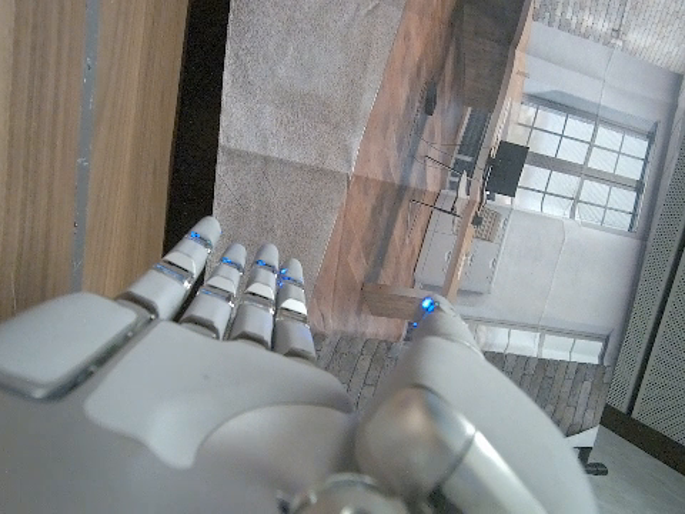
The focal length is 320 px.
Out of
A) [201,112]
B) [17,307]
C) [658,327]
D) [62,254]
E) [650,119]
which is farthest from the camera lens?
[658,327]

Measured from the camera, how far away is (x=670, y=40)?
0.601m

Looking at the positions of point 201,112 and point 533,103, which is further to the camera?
point 533,103

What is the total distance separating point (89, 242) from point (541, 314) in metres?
0.697

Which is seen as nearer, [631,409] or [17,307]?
[17,307]

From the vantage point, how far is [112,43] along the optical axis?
9.34 inches

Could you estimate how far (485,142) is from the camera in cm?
53.8

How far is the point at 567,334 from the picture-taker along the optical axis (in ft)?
2.127

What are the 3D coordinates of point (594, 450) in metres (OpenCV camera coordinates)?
(0.815, 0.587, 1.122)

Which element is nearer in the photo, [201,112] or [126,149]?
[126,149]

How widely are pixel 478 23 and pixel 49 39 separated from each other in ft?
1.769

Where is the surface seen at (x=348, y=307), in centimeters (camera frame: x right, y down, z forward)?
(0.8, 7.7, 52.0)

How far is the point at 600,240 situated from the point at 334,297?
50.0 centimetres

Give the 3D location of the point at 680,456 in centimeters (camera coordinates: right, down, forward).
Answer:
(106.5, 58.9, 112.4)

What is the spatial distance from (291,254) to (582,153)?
0.520m

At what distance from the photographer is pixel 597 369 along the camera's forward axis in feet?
2.238

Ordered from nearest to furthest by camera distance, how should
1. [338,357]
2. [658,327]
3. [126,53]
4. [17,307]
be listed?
[17,307] < [126,53] < [338,357] < [658,327]

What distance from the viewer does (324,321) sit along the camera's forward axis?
51.3cm

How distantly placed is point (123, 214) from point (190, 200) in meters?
0.164

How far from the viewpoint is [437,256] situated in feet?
1.797

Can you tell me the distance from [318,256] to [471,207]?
0.264m

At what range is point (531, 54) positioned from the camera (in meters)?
0.536

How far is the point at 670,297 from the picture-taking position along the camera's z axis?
121.0 cm
